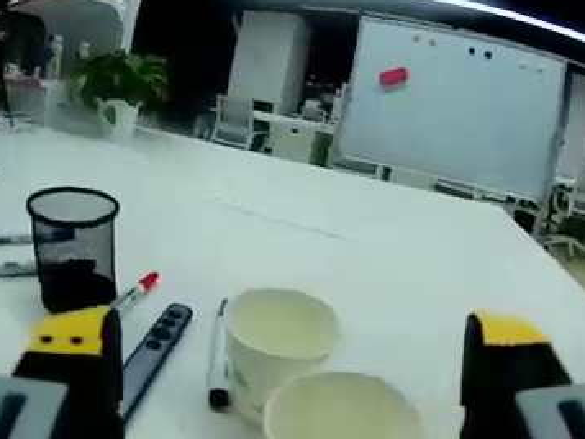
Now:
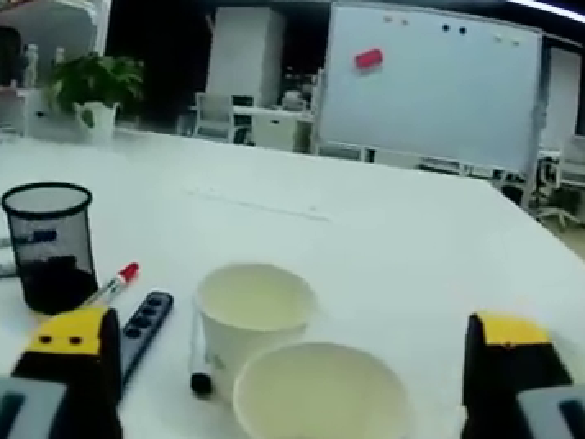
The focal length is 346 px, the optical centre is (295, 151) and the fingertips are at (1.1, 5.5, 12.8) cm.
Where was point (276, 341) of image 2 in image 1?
[302, 368]
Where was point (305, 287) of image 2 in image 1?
[330, 314]
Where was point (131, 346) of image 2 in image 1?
[151, 357]
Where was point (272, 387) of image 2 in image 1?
[298, 412]
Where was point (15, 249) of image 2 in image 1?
[36, 249]
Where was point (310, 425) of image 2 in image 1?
out of view
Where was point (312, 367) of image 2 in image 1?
[334, 395]
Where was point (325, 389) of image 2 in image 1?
[345, 415]
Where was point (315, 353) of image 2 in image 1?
[338, 381]
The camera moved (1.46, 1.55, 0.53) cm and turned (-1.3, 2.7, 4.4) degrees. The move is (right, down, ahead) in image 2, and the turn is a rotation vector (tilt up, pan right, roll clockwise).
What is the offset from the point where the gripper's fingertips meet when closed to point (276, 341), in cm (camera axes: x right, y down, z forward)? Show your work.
In image 1: (302, 368)
Lens distortion: too large to triangulate
Depth ~ 15.7 cm
Right of the camera ~ -1.0 cm
Down from the camera ~ 9.7 cm
From the fingertips = (right, down, depth) - fingertips = (-1.0, 9.7, 15.7) - (1.1, 5.5, 12.8) = (-2.1, 4.2, 2.9) cm
Would the fingertips close on that exact spot? no
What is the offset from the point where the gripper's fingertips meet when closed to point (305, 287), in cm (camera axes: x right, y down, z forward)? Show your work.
In image 1: (330, 314)
Lens distortion: too large to triangulate
Depth ~ 20.1 cm
Right of the camera ~ 0.6 cm
Down from the camera ~ 8.4 cm
From the fingertips = (right, down, depth) - fingertips = (0.6, 8.4, 20.1) - (1.1, 5.5, 12.8) = (-0.5, 2.9, 7.3) cm
Would the fingertips close on that exact spot? no
